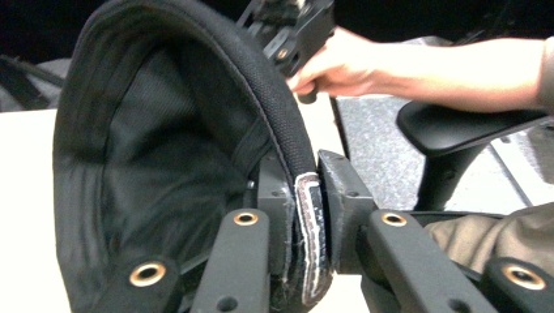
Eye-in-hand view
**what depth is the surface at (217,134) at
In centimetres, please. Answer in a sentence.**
Along the camera's viewing axis, the surface at (217,134) is 20 cm out.

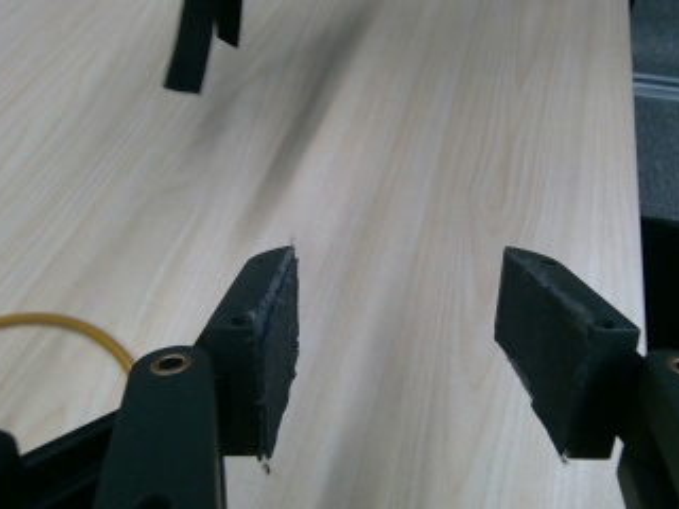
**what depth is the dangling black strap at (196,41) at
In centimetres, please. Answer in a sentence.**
Along the camera's viewing axis, the dangling black strap at (196,41) is 24 cm out.

